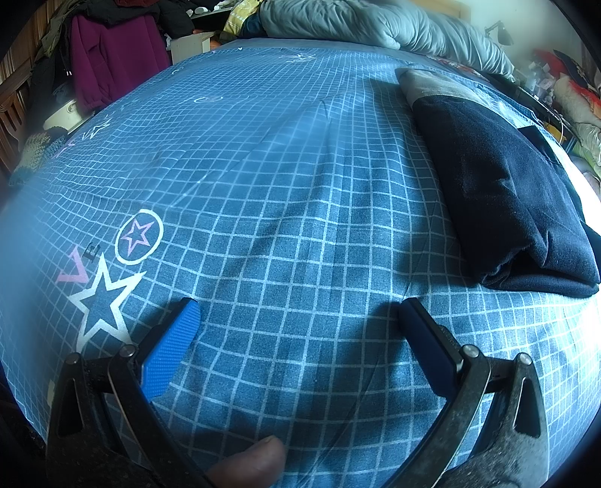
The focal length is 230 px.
### Is the camera more than 200 centimetres away from the surface at (317,42)? (yes/no)
no

### If I'm looking through this camera, how far away is the surface at (320,95)? Tell me briefly.
From the lens, the surface at (320,95) is about 26.3 centimetres away.

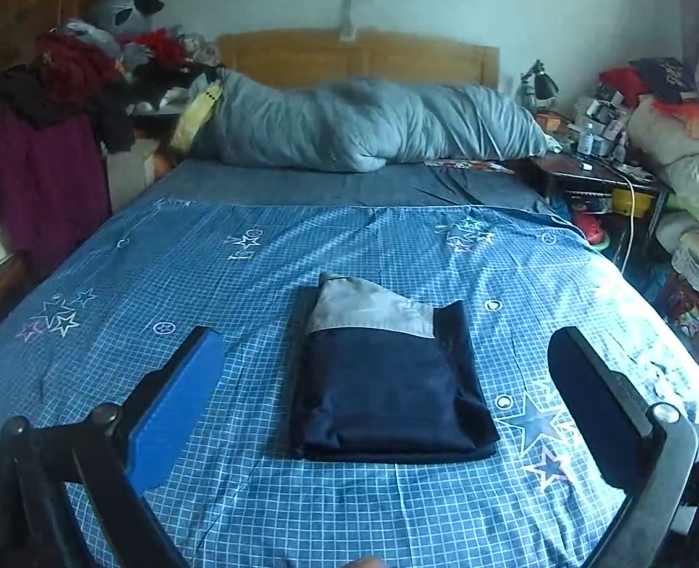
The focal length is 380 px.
### Is the camera more than 200 centimetres away from the surface at (258,144)? (yes/no)
no

### If I'm looking through this camera, how far away is the surface at (126,261)? Tell me briefly.
From the lens, the surface at (126,261) is about 79.7 centimetres away.

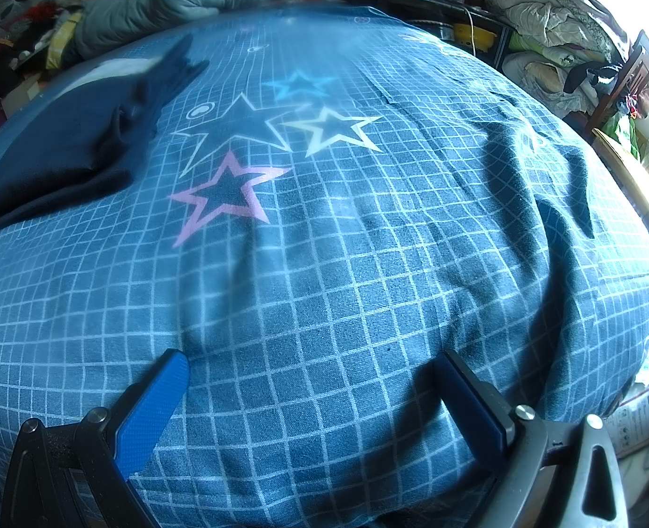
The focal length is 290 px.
### Is the camera more than 27 centimetres away from the surface at (495,142)? (yes/no)
no

### If I'm looking through this camera, how far away is the surface at (235,279)? Tell me briefly.
From the lens, the surface at (235,279) is about 11.9 centimetres away.

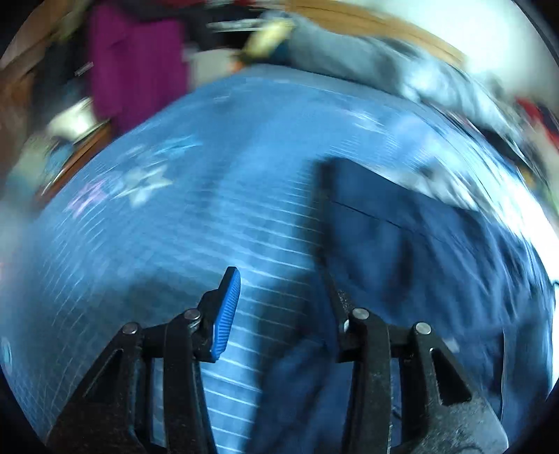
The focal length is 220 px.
### Is the camera more than 30 centimetres away from the surface at (163,212)? (yes/no)
no

### If I'm looking through this camera, how far away is the surface at (246,382)? Tell me briefly.
From the lens, the surface at (246,382) is about 10.7 centimetres away.

